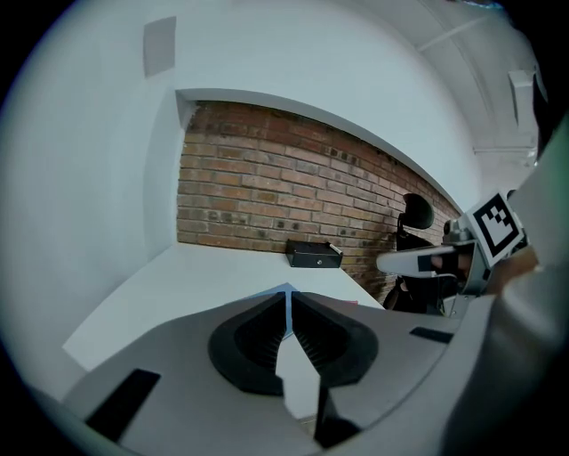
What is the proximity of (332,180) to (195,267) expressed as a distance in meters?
0.722

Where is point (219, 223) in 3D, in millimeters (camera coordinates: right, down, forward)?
(-314, -13, 589)

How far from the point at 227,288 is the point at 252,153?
1.794 ft

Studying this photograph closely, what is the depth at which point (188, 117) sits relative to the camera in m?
0.437

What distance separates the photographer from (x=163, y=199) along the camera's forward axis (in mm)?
432

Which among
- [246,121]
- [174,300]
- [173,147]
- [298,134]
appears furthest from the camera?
[298,134]

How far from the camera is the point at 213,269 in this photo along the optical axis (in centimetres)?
42.9

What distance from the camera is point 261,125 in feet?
1.740

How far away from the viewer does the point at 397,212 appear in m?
0.816

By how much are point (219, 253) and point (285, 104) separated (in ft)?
2.273

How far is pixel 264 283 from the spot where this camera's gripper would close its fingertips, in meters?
0.343

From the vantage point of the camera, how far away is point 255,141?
543 millimetres

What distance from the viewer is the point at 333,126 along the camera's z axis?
0.542 meters

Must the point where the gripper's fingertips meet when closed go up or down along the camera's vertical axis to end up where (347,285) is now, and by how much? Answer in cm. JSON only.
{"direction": "down", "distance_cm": 17.4}

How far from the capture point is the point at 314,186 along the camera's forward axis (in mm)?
648

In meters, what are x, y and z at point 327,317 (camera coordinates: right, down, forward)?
(0.022, 0.049, 0.064)

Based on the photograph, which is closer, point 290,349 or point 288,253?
point 290,349

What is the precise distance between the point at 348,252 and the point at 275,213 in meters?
0.513

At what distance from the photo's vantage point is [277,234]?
660 mm

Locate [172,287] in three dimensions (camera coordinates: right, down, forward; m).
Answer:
(-0.318, 0.169, 0.292)

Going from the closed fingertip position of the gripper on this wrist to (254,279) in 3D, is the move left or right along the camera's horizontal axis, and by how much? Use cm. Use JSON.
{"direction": "left", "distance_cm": 11.5}

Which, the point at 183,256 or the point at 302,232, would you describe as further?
the point at 302,232

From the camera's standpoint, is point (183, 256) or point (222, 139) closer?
point (183, 256)

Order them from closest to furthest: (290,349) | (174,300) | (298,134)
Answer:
(290,349) → (174,300) → (298,134)

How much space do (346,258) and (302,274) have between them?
0.413 metres

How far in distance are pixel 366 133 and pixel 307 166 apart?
343 mm

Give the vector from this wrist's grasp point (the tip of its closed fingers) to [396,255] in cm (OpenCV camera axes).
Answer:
(13.2, -1.7, 3.2)
